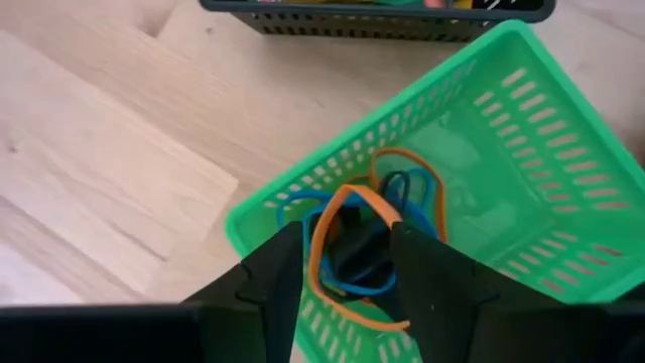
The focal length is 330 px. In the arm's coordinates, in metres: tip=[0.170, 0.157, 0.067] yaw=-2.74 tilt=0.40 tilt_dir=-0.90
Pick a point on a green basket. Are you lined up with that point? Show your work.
Green basket: at (496, 117)
Spot straight below the gripper: (355, 217)
Offset right in the picture ≈ 0.076 m
Offset up in the picture ≈ 0.053 m
Picture right, in the arm's axes = (cos(yaw), sin(yaw)) = (cos(-2.74), sin(-2.74)) = (-0.920, -0.391)
Picture up, in the arm's axes = (-sin(yaw), cos(yaw)) = (0.391, -0.920)
Move = offset right × picture right + offset up × picture up = 0.076 × (-0.920, -0.391) + 0.053 × (0.391, -0.920) = (-0.049, -0.078) m
Goal = tip + move = (0.170, 0.157) + (-0.049, -0.078) = (0.121, 0.079) m
Length of the move = √((-0.049)² + (-0.078)²) = 0.092 m
Lined up (within 0.02 m)? 0.092 ≥ 0.02, so no
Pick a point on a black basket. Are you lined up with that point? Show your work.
Black basket: at (353, 20)
Spot straight below the gripper: (355, 217)
Offset right in the picture ≈ 0.000 m
Offset up in the picture ≈ 0.097 m
Picture right, in the arm's axes = (cos(yaw), sin(yaw)) = (cos(-2.74), sin(-2.74)) = (-0.920, -0.391)
Picture up, in the arm's axes = (-sin(yaw), cos(yaw)) = (0.391, -0.920)
Move = offset right × picture right + offset up × picture up = 0.000 × (-0.920, -0.391) + 0.097 × (0.391, -0.920) = (0.038, -0.089) m
Goal = tip + move = (0.170, 0.157) + (0.038, -0.089) = (0.208, 0.068) m
Length of the move = √(0.038² + (-0.089)²) = 0.097 m
Lined up (within 0.02 m)? 0.097 ≥ 0.02, so no
